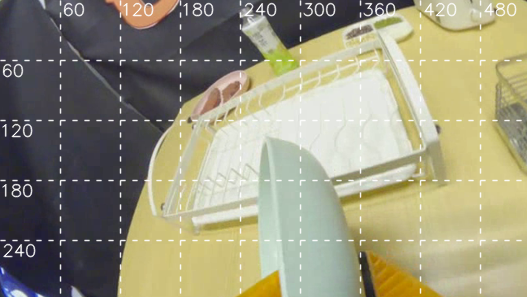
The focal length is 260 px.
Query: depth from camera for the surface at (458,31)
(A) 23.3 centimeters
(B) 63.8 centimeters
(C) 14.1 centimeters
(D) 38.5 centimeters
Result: (D)
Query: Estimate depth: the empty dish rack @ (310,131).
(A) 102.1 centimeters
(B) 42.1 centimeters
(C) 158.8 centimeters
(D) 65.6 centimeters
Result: (B)
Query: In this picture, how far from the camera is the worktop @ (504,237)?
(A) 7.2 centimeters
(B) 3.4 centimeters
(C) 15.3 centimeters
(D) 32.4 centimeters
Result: (C)
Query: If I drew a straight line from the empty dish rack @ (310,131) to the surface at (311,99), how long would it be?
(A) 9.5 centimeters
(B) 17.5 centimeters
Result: (A)
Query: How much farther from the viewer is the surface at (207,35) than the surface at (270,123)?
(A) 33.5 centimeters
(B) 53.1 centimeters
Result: (A)
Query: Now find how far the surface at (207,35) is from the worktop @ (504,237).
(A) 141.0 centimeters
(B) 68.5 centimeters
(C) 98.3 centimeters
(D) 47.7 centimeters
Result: (C)
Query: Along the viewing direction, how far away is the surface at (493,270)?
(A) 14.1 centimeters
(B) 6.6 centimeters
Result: (A)
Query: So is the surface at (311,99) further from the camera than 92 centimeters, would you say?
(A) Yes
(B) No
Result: (B)
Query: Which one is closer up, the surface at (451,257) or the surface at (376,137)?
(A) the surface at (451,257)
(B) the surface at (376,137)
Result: (A)
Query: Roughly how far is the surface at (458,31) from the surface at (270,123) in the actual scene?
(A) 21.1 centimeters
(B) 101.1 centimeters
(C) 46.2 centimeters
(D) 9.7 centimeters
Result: (C)
